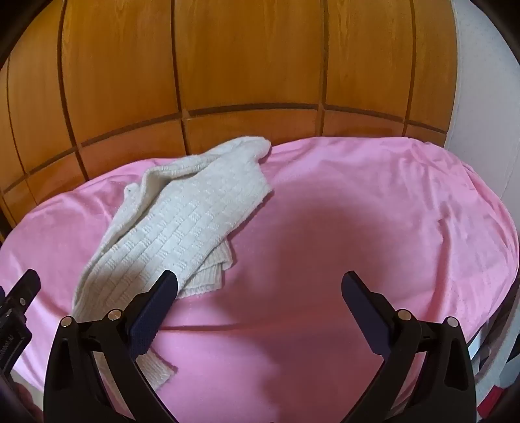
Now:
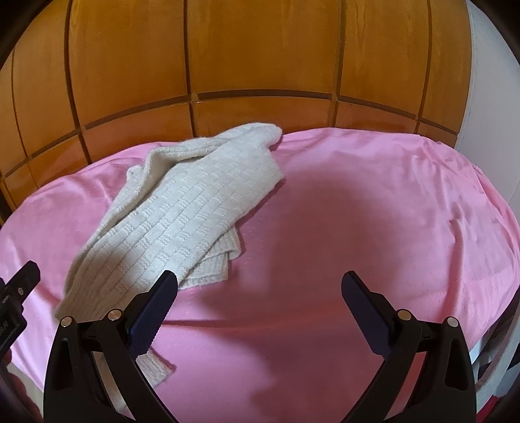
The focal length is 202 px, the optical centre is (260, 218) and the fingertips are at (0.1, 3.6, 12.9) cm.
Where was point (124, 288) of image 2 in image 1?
[128, 299]
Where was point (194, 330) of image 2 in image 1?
[195, 333]
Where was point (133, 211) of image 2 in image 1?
[132, 229]
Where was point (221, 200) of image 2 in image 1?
[213, 216]
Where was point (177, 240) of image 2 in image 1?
[174, 254]
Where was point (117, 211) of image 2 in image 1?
[118, 229]
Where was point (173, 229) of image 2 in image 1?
[170, 244]
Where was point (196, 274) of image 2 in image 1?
[192, 284]
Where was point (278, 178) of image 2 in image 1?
[266, 192]
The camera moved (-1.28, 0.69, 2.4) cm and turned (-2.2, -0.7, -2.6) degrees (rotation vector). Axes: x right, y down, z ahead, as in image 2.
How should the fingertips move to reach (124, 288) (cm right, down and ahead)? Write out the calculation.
In image 1: (128, 299)
Lens distortion: too large to triangulate
Estimated depth ≈ 19.7 cm
Right of the camera ≈ -16.8 cm
Down from the camera ≈ 8.7 cm
Offset = (right, down, depth) − fingertips = (-16.8, 8.7, 19.7) − (0.1, 3.6, 12.9) = (-16.9, 5.1, 6.8) cm
Is that point where the fingertips would close? no
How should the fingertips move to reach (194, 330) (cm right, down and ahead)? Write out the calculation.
In image 1: (195, 333)
Lens distortion: too large to triangulate
Estimated depth ≈ 19.6 cm
Right of the camera ≈ -7.5 cm
Down from the camera ≈ 12.7 cm
Offset = (right, down, depth) − fingertips = (-7.5, 12.7, 19.6) − (0.1, 3.6, 12.9) = (-7.6, 9.1, 6.7) cm
Is that point where the fingertips would close? no
